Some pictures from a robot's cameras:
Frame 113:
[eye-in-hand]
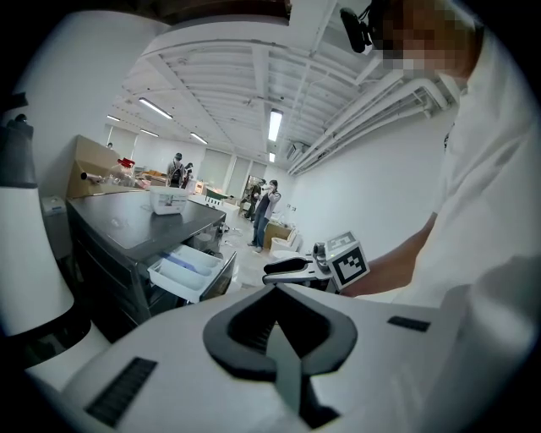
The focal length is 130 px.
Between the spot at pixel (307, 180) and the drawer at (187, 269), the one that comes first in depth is the drawer at (187, 269).
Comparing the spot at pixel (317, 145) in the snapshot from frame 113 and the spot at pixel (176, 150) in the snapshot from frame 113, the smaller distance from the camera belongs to the spot at pixel (317, 145) in the snapshot from frame 113.
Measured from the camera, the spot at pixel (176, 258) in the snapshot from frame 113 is 0.30 m away.
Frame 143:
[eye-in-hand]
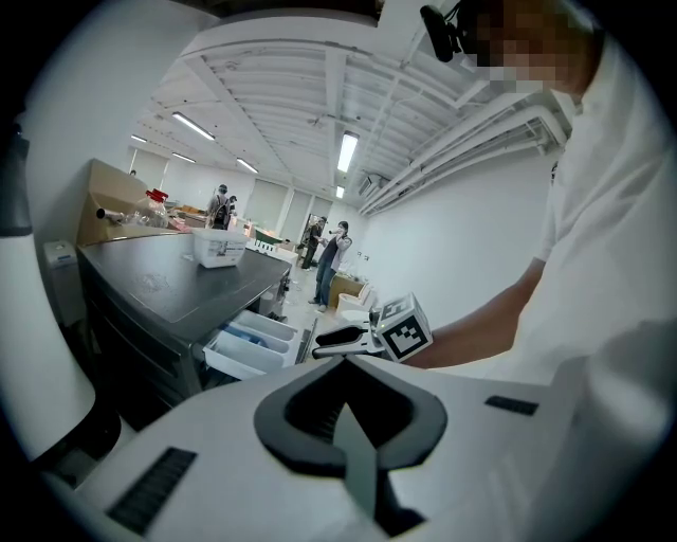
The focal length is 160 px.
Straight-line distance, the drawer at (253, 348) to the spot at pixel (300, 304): 2.57 m.
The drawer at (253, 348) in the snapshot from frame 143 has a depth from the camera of 0.27 m.
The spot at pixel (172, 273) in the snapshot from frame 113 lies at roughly 0.27 m from the camera.
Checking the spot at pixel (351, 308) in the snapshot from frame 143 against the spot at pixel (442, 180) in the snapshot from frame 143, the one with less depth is the spot at pixel (442, 180) in the snapshot from frame 143.
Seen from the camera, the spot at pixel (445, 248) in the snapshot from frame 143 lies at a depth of 1.50 m.
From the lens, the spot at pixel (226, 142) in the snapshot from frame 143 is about 2.98 m away.
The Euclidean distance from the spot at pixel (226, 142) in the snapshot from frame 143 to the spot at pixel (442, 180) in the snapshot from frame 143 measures 5.02 m.
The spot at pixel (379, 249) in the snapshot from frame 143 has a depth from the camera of 3.60 m.
